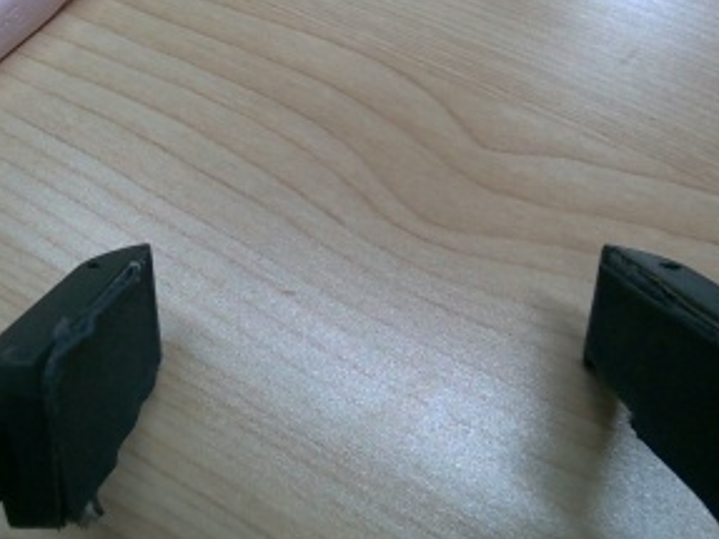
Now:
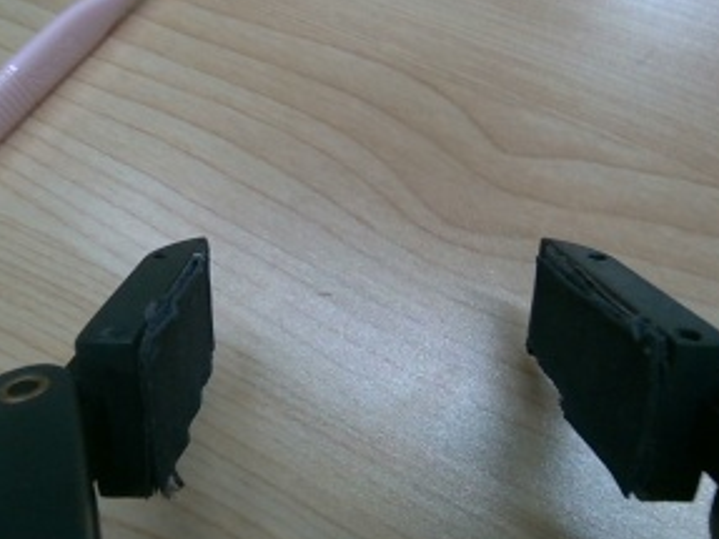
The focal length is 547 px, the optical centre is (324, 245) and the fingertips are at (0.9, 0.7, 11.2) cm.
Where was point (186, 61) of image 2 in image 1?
[146, 41]
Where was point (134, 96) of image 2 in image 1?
[86, 75]
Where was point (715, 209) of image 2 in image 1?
[700, 212]
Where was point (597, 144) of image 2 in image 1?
[580, 142]
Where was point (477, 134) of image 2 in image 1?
[455, 127]
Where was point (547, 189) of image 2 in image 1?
[528, 186]
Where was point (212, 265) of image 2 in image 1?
[160, 263]
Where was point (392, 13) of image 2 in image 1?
[368, 2]
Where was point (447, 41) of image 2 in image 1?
[424, 31]
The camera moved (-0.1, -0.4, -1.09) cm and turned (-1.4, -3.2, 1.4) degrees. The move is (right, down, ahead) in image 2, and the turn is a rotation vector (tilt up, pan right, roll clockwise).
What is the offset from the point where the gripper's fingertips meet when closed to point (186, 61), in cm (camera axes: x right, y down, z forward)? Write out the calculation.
Match in image 1: (146, 41)
Lens distortion: small
Without the rotation = (146, 41) rotated by (1.4, 3.2, -1.4) degrees = (173, 33)
Shift in y = 33 - 61 = -28 px
Pixels from centre = 33 - 245 = -212 px
Depth = (focal length * move down - pixels from centre * move ahead) / shift = (547 * (-0.4) - (-212) * (-1.09)) / (-28) = (-218.8 - 231.08) / (-28) = -449.88 / (-28) = 16.1 cm
Right of the camera = (x - centre x) * depth / focal length = (186 - 324) * 16.1 / 547 = -4.1 cm
Down from the camera = (y - centre y) * depth / focal length = (61 - 245) * 16.1 / 547 = -5.4 cm
From the fingertips = (right, down, depth) - fingertips = (-4.1, -5.4, 16.1) - (0.9, 0.7, 11.2) = (-5.0, -6.1, 4.9) cm
If I closed now, would that point be between the fingertips? no
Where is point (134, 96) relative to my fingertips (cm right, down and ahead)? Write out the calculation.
Match in image 1: (86, 75)
Lens distortion: small
Without the rotation = (86, 75) rotated by (1.4, 3.2, -1.4) degrees = (116, 70)
Shift in y = 70 - 96 = -26 px
Pixels from centre = 70 - 245 = -175 px
Depth = (focal length * move down - pixels from centre * move ahead) / shift = (547 * (-0.4) - (-175) * (-1.09)) / (-26) = (-218.8 - 190.75) / (-26) = -409.55 / (-26) = 15.8 cm
Right of the camera = (x - centre x) * depth / focal length = (134 - 324) * 15.8 / 547 = -5.5 cm
Down from the camera = (y - centre y) * depth / focal length = (96 - 245) * 15.8 / 547 = -4.3 cm
From the fingertips = (right, down, depth) - fingertips = (-5.5, -4.3, 15.8) - (0.9, 0.7, 11.2) = (-6.4, -5.0, 4.6) cm
If I closed now, would that point be between the fingertips? no
